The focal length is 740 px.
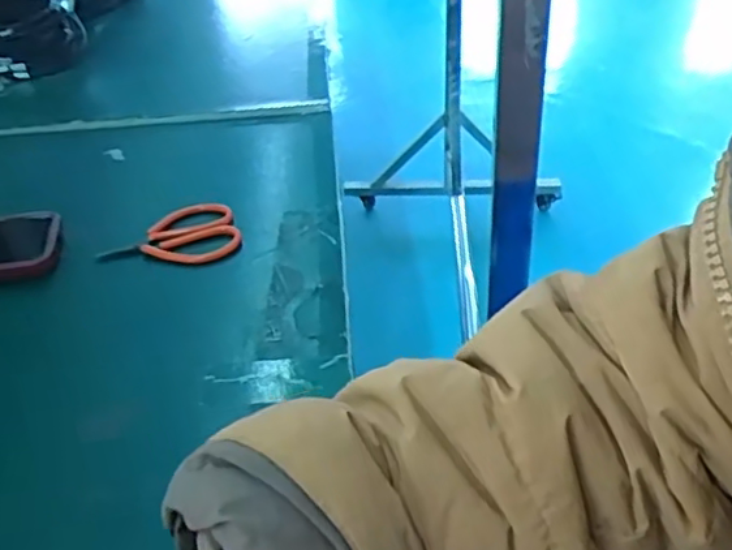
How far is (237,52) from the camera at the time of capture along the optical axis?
964 mm

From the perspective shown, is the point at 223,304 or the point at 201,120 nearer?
the point at 223,304

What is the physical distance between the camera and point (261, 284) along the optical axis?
578 millimetres

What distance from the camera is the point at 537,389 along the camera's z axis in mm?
274

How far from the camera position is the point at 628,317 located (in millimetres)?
289

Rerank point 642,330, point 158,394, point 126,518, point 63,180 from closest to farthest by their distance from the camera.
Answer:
point 642,330 < point 126,518 < point 158,394 < point 63,180

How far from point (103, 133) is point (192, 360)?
1.293 ft

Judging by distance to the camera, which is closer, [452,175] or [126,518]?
[126,518]

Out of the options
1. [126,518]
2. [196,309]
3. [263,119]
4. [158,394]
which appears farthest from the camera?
[263,119]

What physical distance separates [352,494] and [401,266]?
175.1 centimetres

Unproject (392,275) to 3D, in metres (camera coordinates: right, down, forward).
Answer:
(0.072, 0.002, 1.996)

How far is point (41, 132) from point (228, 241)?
1.113ft

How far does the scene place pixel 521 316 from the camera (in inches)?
12.20

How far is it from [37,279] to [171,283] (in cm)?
10.7

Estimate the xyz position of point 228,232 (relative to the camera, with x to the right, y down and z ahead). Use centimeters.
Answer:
(-11.8, -3.6, 63.4)

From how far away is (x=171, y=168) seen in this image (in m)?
0.770

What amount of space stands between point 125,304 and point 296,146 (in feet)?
0.922

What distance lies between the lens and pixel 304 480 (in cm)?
24.7

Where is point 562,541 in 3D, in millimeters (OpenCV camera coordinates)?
(72, 97, 270)

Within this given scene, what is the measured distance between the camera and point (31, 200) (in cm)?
72.8

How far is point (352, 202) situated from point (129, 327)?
146.8 centimetres

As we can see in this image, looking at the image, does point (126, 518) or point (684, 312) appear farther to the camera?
point (126, 518)

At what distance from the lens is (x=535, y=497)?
0.879 ft
